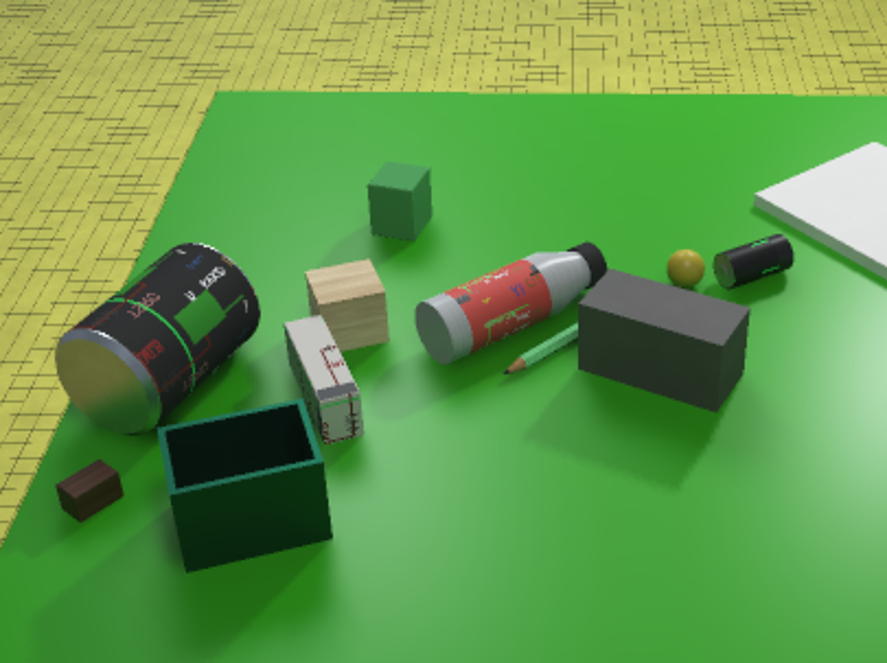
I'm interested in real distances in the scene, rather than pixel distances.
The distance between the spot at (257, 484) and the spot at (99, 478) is 4.3 inches.
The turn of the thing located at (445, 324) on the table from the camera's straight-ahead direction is 57 deg.
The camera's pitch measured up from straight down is 54 deg.
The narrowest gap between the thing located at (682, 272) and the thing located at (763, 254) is 0.3 inches.
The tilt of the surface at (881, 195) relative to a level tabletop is 0 deg.
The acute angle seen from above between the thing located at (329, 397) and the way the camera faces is 17 deg.
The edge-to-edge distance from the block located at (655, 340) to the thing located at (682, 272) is 2.5 inches.
